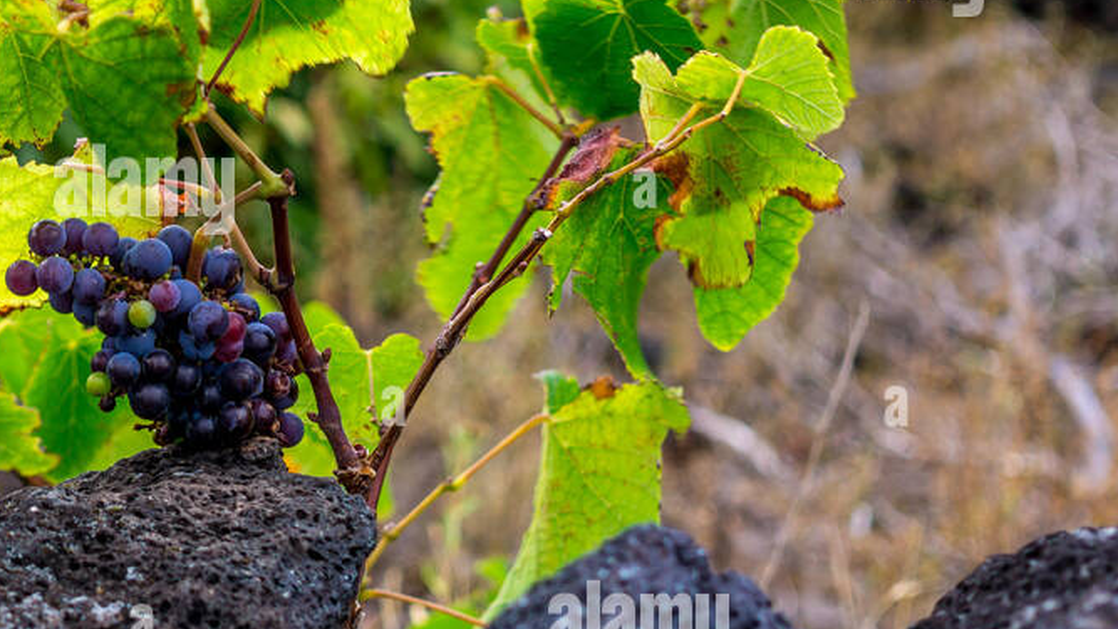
lens-to-bunch of purple grape @ [168, 331] distance ... 108.0 centimetres
camera range to the vine stem @ [528, 257] ... 112.0 centimetres
the surface at [564, 46] camera range ... 115.8 centimetres
